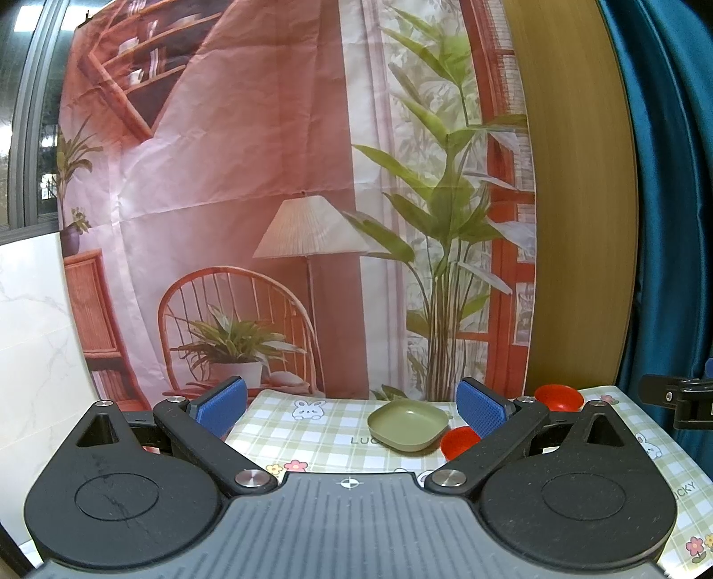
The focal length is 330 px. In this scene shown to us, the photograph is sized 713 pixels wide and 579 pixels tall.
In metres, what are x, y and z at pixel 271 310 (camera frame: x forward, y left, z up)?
(0.705, 0.166, -0.020)

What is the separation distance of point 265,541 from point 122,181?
2.901 ft

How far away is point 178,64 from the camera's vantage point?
559 millimetres

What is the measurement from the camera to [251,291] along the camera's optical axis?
0.698m

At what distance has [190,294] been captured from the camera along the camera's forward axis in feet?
2.339

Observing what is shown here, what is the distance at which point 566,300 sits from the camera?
24.25 inches

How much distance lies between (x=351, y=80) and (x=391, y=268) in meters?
0.380

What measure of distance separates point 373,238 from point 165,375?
0.634m

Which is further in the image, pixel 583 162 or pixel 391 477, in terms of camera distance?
pixel 583 162

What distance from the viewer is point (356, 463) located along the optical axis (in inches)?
21.31

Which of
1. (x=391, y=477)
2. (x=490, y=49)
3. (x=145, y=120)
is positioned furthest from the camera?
(x=145, y=120)

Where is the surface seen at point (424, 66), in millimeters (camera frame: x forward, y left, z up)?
(520, -143, 449)

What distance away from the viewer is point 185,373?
77.2 cm

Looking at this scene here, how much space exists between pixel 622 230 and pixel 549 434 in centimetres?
73.1

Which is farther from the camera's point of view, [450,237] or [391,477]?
[450,237]

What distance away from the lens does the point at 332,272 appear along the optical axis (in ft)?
2.158

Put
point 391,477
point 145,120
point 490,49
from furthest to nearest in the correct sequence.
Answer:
point 145,120
point 490,49
point 391,477

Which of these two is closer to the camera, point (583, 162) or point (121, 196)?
point (583, 162)

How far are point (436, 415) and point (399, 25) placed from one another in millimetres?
787

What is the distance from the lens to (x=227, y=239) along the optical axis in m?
0.667

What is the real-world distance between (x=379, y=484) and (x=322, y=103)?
2.160 feet

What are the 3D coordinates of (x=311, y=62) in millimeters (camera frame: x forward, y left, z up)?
(542, 76, 473)

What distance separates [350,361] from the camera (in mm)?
724
